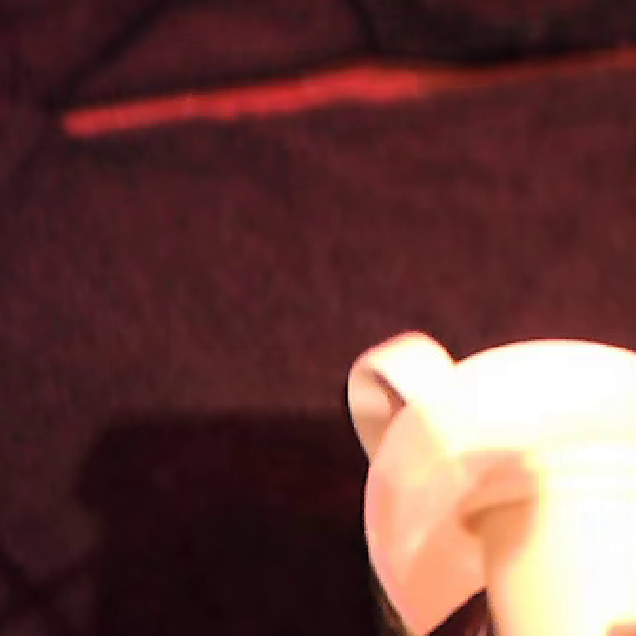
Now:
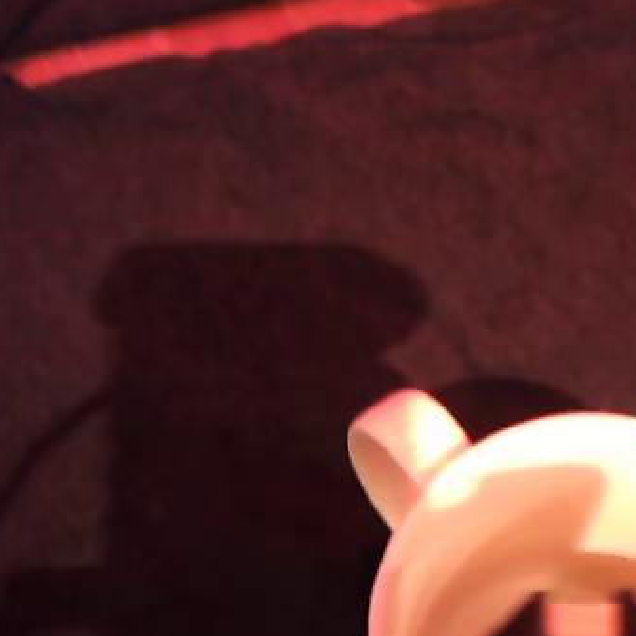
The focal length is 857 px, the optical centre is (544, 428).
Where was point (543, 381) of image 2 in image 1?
hidden
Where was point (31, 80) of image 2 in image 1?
[74, 129]
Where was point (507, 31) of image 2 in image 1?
[500, 107]
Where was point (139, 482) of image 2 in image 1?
[149, 454]
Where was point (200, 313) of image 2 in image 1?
[215, 317]
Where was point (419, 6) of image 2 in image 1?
[424, 88]
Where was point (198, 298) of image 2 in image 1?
[214, 304]
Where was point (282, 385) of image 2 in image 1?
[287, 378]
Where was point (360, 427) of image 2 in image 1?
[361, 365]
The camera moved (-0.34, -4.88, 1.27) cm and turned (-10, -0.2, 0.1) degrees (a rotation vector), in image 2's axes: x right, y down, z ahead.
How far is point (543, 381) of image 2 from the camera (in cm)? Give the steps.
In image 1: hidden, so can't triangulate
Estimated depth ≈ 25.9 cm
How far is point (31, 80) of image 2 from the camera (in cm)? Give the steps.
In image 1: (74, 129)
Lens distortion: small
Corrected for the turn = (74, 129) rotated by (10, 0.2, -0.1) degrees = (39, -50)
Disparity in y = -50 - 80 = -130 px
Pixels from centre = -50 - 428 = -478 px
Depth = (focal length × move down - pixels from centre × move ahead) / disparity = (857 × (-4.88) - (-478) × 1.27) / (-130) = (-4182.16 - (-607.06)) / (-130) = -3575.1 / (-130) = 27.5 cm
